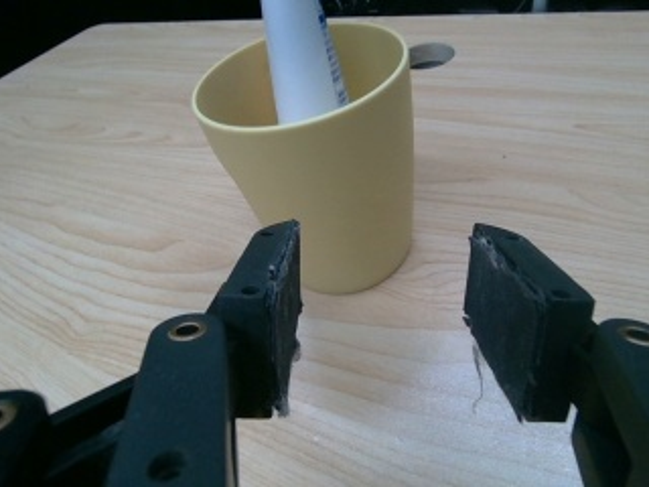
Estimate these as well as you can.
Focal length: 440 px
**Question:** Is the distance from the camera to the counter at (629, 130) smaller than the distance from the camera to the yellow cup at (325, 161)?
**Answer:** No

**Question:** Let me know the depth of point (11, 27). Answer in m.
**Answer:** 0.753 meters

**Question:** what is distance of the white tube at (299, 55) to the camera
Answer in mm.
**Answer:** 163 millimeters

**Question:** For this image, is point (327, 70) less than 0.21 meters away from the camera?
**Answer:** Yes

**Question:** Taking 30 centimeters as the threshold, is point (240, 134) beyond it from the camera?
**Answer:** No

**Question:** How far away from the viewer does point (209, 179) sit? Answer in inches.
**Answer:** 12.5 inches

